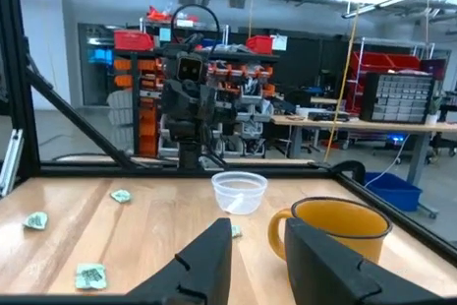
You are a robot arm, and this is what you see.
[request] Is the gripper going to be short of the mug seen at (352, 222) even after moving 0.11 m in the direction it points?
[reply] yes
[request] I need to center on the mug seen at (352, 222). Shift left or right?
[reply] right
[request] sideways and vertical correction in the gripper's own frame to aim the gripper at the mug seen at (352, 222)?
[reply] 0.151 m to the right / 0.144 m down
